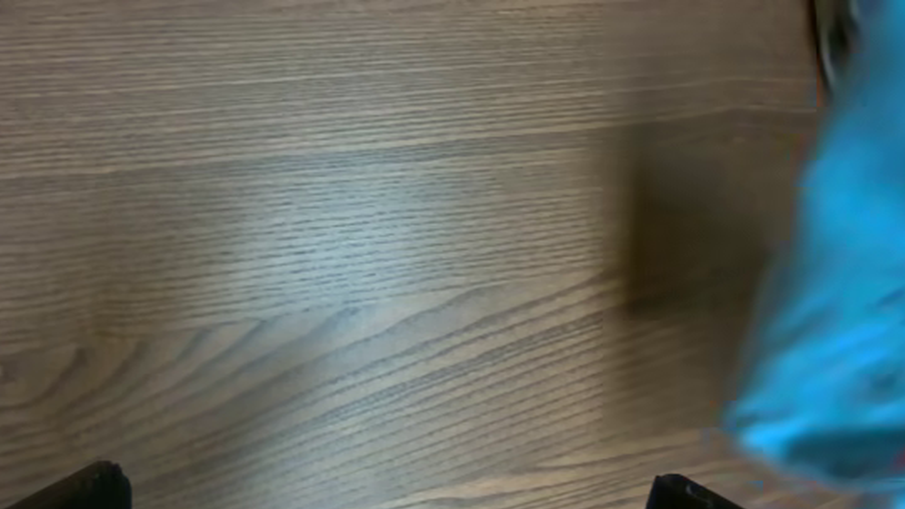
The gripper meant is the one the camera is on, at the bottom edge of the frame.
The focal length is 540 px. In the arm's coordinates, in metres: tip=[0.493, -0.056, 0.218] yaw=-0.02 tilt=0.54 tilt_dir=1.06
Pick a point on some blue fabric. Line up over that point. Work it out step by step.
Blue fabric: pixel (825, 414)
Going straight down, the gripper lands at: (283, 365)
Offset right in the image ≈ 0.235 m
Offset up in the image ≈ -0.014 m
Image right, in the arm's axes = (cos(yaw), sin(yaw)) = (cos(-0.02), sin(-0.02)) = (1.000, -0.020)
Image up, in the arm's axes = (-sin(yaw), cos(yaw)) = (0.020, 1.000)
Move = offset right × image right + offset up × image up = 0.235 × (1.000, -0.020) + (-0.014) × (0.020, 1.000) = (0.235, -0.019) m
New position = tip + move = (0.493, -0.056) + (0.235, -0.019) = (0.728, -0.075) m
Distance to move = √(0.235² + (-0.019)²) = 0.236 m
Lined up before moving (within 0.02 m)? 0.236 ≥ 0.02, so no
